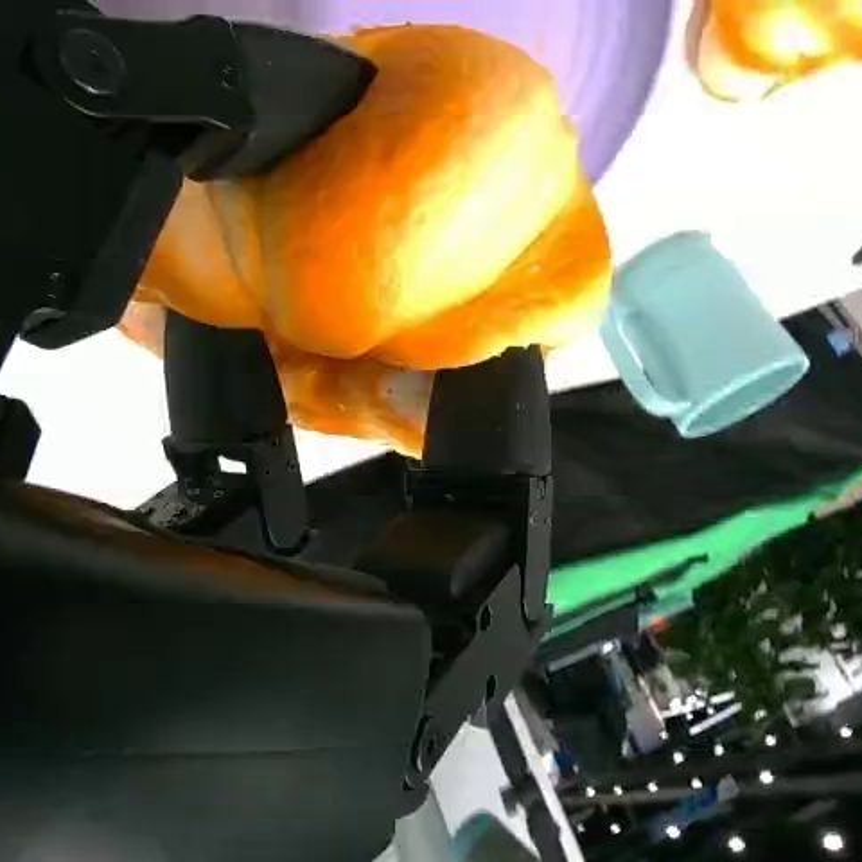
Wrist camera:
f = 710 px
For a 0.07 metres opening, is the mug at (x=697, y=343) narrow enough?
No
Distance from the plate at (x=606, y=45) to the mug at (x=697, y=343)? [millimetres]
I'd say 177 millimetres.
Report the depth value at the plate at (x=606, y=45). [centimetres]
It's about 23.0 centimetres away.
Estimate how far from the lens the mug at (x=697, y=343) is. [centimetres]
About 36.6 centimetres from the camera.
